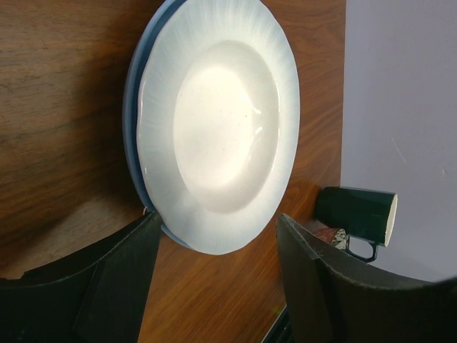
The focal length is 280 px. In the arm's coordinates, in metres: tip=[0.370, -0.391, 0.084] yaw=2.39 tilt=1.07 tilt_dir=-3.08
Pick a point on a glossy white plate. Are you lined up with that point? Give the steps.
Glossy white plate: at (219, 94)
Spot straight below the gripper: (180, 210)
Offset right in the image ≈ 0.059 m
Offset up in the image ≈ 0.074 m
Image right, in the arm's axes = (cos(yaw), sin(yaw)) = (cos(2.39), sin(2.39)) = (-0.731, 0.683)
Image up, in the arm's axes = (-sin(yaw), cos(yaw)) = (-0.683, -0.731)
Move = offset right · image right + offset up · image up = 0.059 · (-0.731, 0.683) + 0.074 · (-0.683, -0.731) = (-0.094, -0.014) m
New position = tip + move = (0.370, -0.391) + (-0.094, -0.014) = (0.276, -0.405) m
Distance to move = √((-0.094)² + (-0.014)²) = 0.095 m
Lined up (within 0.02 m)? 0.095 ≥ 0.02, so no
